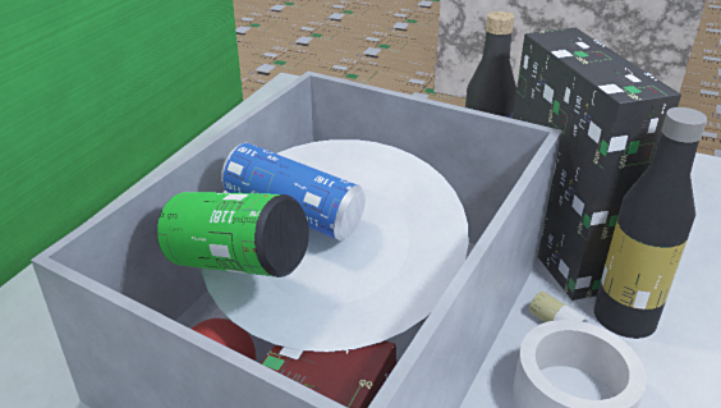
### how far apart the can seen at [307, 184] and the bottle seen at [651, 232]
Use m. Return JSON.
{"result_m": 0.306}

### What distance is the point at [508, 333] from the camera at (m)? Return JSON.
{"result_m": 0.679}

### Tell me the distance from the viewpoint to the bottle seen at [651, 232]. Use m. Return JSON.
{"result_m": 0.603}

### Which is further off, the point at [441, 164] or the box seen at [591, 146]? Return JSON.
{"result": "point at [441, 164]"}

### I want to know how far the can seen at [307, 184] is from the camera. Use m. Return JSON.
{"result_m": 0.591}

### farther from camera: the point at [26, 125] or the point at [405, 82]? Return JSON.
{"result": "point at [405, 82]"}

### Distance of the point at [414, 248] from the lens (m)? Return JSON.
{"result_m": 0.610}

### Work out how far the box seen at [591, 146] is from the point at [441, 164]. Use m. Return JSON.
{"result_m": 0.171}

